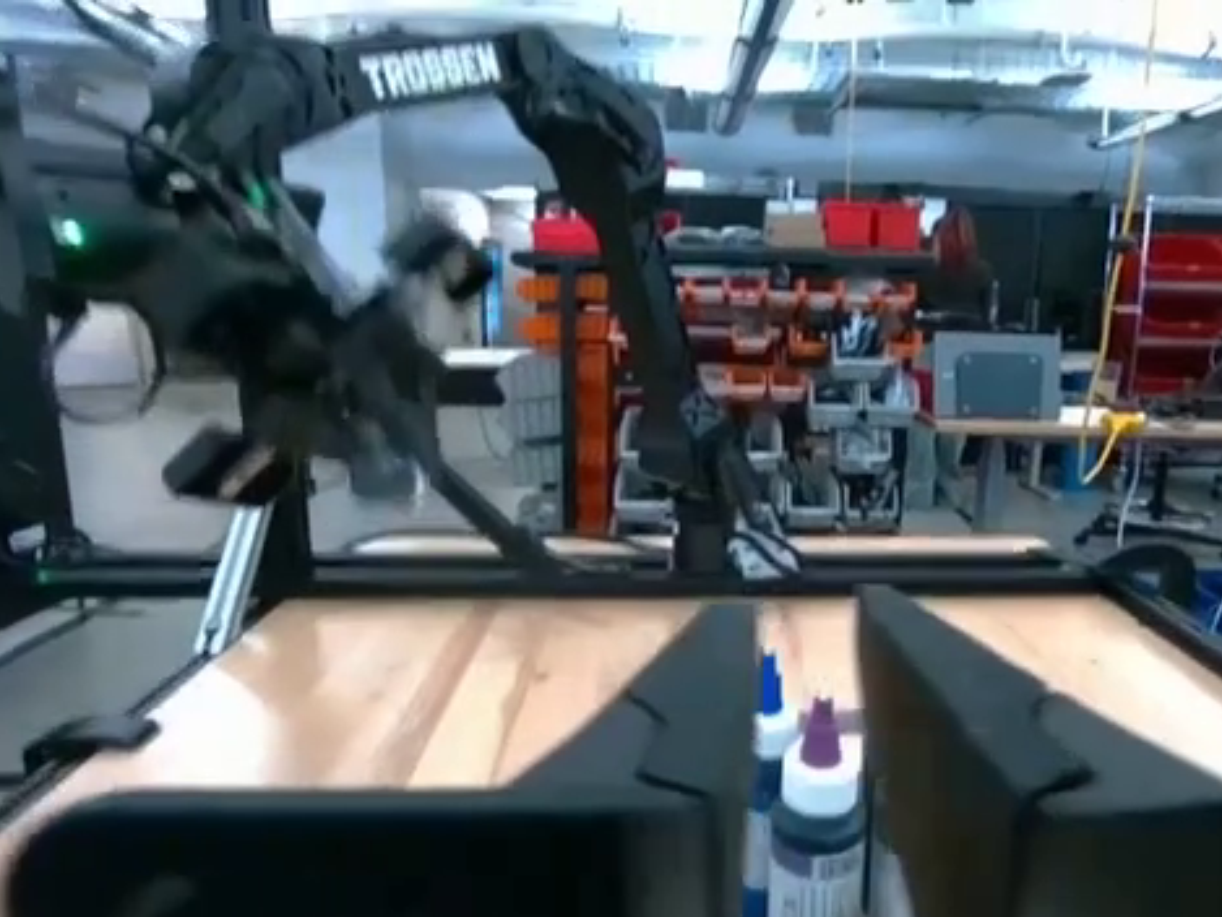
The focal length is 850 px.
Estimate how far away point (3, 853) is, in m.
0.392
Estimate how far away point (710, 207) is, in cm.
342.0
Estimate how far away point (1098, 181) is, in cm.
472.0
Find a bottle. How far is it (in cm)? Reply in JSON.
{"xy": [816, 845], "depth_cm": 29.5}
